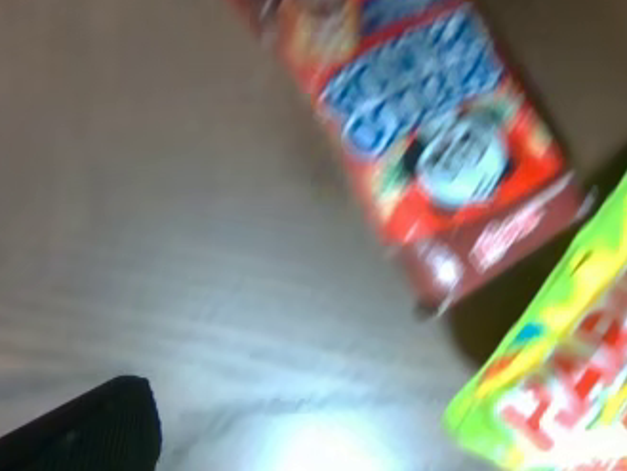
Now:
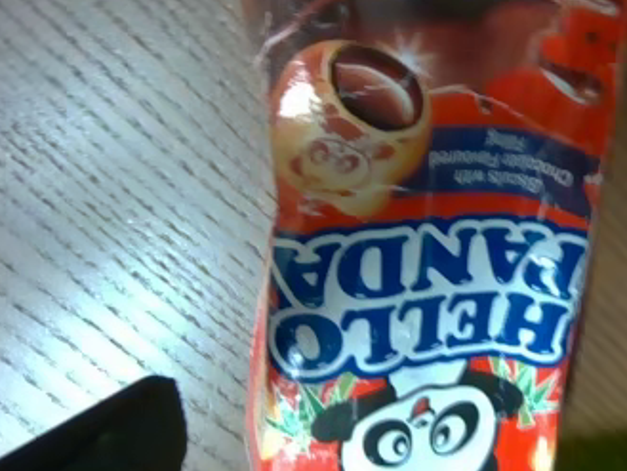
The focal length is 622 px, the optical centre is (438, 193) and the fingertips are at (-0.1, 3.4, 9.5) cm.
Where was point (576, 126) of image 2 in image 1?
out of view
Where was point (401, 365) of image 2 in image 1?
[418, 123]
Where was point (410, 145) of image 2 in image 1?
[349, 15]
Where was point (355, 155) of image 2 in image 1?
[329, 33]
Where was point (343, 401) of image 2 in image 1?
[402, 155]
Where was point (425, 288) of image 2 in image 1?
[404, 80]
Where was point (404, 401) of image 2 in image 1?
[433, 142]
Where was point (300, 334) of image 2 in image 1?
[360, 133]
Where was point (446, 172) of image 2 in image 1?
[375, 20]
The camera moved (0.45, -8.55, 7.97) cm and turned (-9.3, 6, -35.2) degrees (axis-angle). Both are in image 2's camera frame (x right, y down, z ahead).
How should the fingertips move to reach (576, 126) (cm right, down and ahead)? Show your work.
In image 1: out of view, so can't triangulate
Depth by eye ≈ 10.3 cm
Right of the camera = (x − centre x) × depth ÷ focal length = (576 − 438) × 10.3 ÷ 622 = 2.3 cm
Down from the camera = (y − centre y) × depth ÷ focal length = (126 − 193) × 10.3 ÷ 622 = -1.1 cm
Offset = (right, down, depth) − fingertips = (2.3, -1.1, 10.3) − (-0.1, 3.4, 9.5) = (2.4, -4.5, 0.8) cm
Between the fingers? no
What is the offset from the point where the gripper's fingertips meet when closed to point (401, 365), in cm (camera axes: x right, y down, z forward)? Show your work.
In image 1: (418, 123)
Lens distortion: small
Corrected for the turn = (418, 123) rotated by (9.3, -6, 35.2) degrees = (431, 5)
Shift in y = 5 − 365 = -360 px
Pixels from centre = 5 − 193 = -188 px
Depth = (focal length × move down − pixels from centre × move ahead) ÷ shift = (622 × (-8.55) − (-188) × 7.97) ÷ (-360) = (-5318.1 − (-1498.36)) ÷ (-360) = -3819.74 ÷ (-360) = 10.6 cm
Right of the camera = (x − centre x) × depth ÷ focal length = (401 − 438) × 10.6 ÷ 622 = -0.6 cm
Down from the camera = (y − centre y) × depth ÷ focal length = (365 − 193) × 10.6 ÷ 622 = 2.9 cm
Offset = (right, down, depth) − fingertips = (-0.6, 2.9, 10.6) − (-0.1, 3.4, 9.5) = (-0.5, -0.5, 1.1) cm
Between the fingers? maybe
